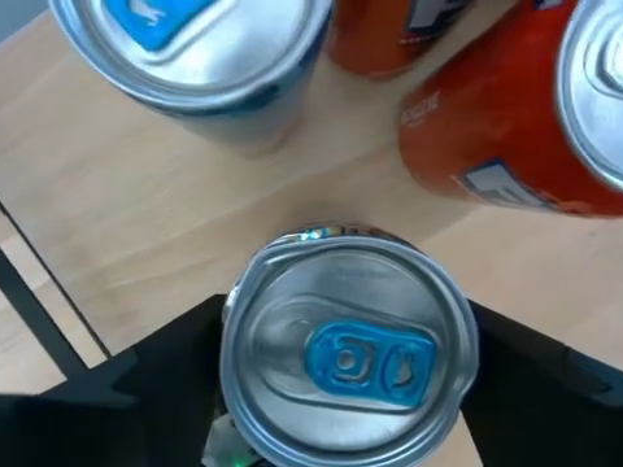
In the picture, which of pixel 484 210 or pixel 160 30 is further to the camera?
pixel 484 210

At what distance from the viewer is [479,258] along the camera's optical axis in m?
0.372

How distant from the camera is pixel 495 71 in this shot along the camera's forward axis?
0.111 m

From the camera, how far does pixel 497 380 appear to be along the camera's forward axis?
0.079m

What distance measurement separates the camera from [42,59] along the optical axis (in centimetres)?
20.0

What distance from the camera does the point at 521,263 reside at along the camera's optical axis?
374 mm

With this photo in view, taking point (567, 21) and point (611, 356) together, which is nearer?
point (567, 21)

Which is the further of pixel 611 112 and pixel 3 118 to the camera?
pixel 3 118

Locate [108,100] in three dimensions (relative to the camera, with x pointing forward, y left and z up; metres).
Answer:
(0.203, 0.101, 0.066)

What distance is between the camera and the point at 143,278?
0.707ft

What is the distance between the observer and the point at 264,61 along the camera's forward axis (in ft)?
0.253

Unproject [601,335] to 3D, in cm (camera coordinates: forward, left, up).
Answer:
(38.5, -25.9, -9.1)

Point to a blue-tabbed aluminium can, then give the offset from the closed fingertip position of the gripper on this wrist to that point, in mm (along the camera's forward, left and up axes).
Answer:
[351, 350], offset (-27, -3, -3)

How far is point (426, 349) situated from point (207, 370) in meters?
0.044

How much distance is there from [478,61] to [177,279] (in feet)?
0.549

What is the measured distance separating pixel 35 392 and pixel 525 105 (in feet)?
1.441

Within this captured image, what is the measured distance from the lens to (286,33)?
77 millimetres

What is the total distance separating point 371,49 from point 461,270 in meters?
0.254
